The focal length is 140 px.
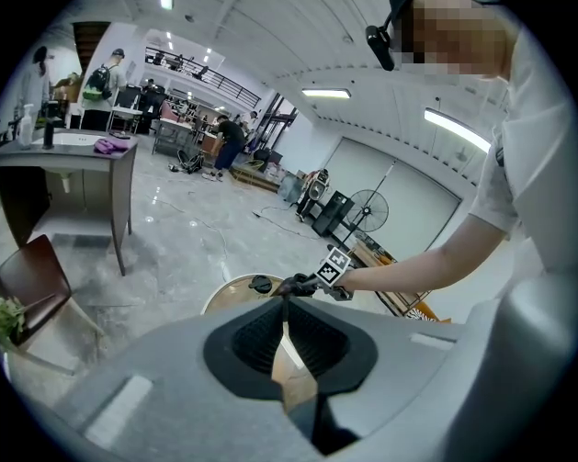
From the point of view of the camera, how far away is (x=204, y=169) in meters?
2.864

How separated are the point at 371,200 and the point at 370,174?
1.370 m

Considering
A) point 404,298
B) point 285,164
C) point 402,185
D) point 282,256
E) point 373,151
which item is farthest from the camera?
point 285,164

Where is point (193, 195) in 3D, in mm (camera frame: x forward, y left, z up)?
(1766, 1403, 523)

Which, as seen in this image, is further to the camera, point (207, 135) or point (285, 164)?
point (285, 164)

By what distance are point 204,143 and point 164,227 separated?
2.824 m

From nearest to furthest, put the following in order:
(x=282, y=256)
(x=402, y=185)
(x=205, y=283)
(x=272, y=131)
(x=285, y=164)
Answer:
(x=205, y=283) < (x=282, y=256) < (x=402, y=185) < (x=285, y=164) < (x=272, y=131)

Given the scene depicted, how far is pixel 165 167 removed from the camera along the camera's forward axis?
1926 millimetres

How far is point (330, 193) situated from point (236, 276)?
377.4 centimetres

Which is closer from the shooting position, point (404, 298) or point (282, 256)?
point (282, 256)

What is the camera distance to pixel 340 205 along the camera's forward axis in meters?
2.951

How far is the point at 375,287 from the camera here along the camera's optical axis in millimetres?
326

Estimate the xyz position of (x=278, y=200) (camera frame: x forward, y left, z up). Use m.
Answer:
(3.922, 0.290, 0.874)

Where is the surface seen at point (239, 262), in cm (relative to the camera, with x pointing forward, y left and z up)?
(129.0, 48.0, -30.5)

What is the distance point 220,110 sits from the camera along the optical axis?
18.241 feet

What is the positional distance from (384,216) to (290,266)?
6.550 ft

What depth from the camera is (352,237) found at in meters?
3.438

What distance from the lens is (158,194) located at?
4.347 feet

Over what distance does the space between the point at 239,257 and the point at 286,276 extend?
54.3 cm

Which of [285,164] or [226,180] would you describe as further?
[285,164]

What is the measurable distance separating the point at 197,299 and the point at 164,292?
22.8cm

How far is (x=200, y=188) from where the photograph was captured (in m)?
2.030

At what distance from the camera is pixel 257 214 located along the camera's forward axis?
2396 mm
